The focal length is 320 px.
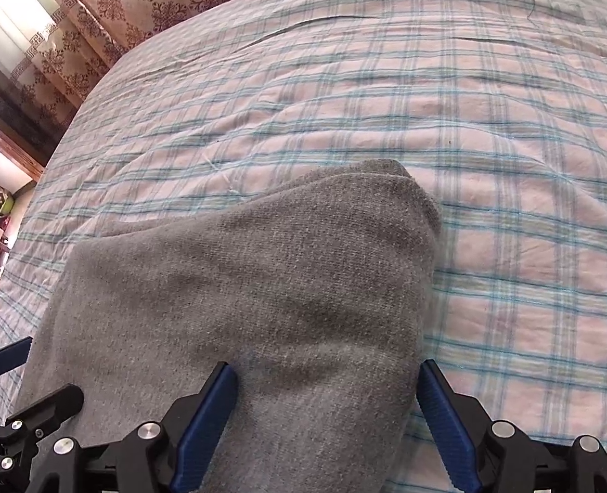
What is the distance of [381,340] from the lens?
98mm

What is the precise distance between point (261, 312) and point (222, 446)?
0.168 ft

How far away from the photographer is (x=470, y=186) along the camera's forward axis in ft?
0.490

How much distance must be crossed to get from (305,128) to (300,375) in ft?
0.572

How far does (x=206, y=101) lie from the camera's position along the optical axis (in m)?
0.304

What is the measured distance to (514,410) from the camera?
98mm

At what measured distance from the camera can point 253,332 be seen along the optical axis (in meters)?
0.110

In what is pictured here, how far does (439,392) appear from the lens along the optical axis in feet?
0.275

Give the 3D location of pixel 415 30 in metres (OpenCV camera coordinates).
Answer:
(0.101, -0.212, 0.245)

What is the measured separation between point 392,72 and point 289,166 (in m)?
0.118

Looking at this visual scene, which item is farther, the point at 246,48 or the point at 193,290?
the point at 246,48

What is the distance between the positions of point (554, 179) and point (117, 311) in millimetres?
239

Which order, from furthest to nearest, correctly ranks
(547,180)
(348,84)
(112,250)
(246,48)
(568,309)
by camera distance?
(246,48) > (348,84) > (112,250) > (547,180) > (568,309)

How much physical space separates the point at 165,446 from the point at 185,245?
8.9cm

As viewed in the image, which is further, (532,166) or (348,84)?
(348,84)

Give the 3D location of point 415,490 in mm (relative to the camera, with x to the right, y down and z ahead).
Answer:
(43, 95, 93)

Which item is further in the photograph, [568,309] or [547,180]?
[547,180]

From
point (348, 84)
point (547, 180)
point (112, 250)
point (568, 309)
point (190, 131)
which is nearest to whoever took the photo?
point (568, 309)

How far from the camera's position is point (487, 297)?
126mm

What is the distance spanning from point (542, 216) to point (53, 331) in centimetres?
29.3

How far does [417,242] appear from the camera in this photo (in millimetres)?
113

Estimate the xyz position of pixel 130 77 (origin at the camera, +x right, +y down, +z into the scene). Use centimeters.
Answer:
(-30.3, -30.2, 44.4)

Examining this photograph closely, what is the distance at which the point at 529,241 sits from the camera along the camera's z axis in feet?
0.415
